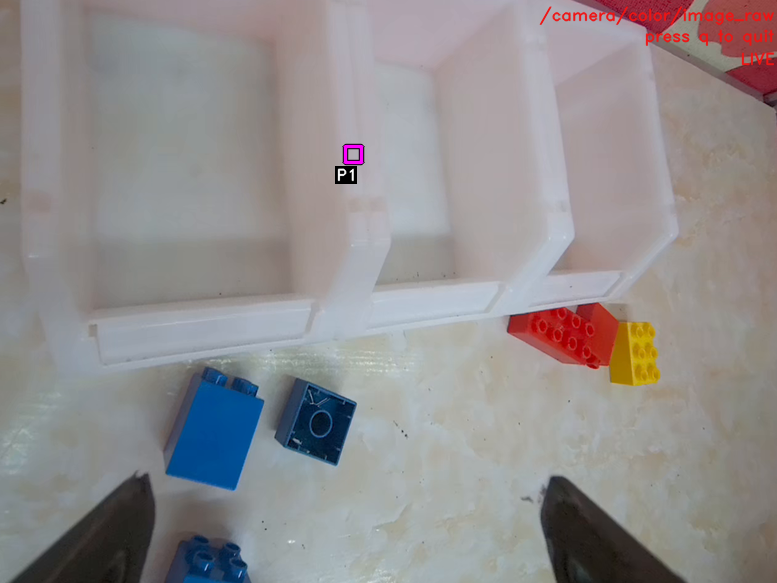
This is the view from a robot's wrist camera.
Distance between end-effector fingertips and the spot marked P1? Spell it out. twelve centimetres
